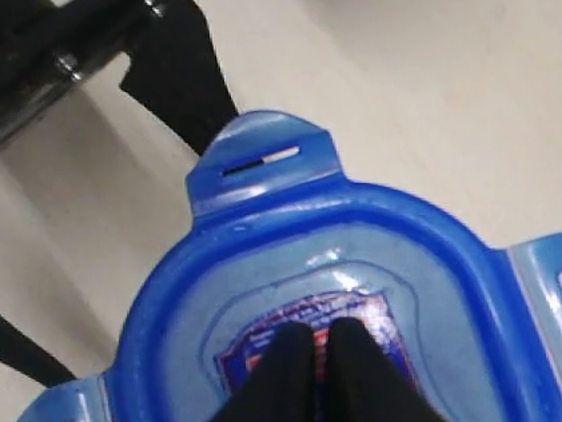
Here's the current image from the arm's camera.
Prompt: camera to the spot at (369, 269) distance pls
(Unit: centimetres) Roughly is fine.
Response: around 13 cm

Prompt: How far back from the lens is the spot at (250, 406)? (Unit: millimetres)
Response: around 84 mm

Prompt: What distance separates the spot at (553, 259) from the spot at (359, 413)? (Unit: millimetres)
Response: around 59 mm

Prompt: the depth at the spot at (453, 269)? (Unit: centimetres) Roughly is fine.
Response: around 12 cm

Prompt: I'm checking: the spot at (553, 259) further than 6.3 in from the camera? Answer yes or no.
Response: no

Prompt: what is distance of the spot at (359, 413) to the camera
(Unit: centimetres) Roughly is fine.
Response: around 8 cm

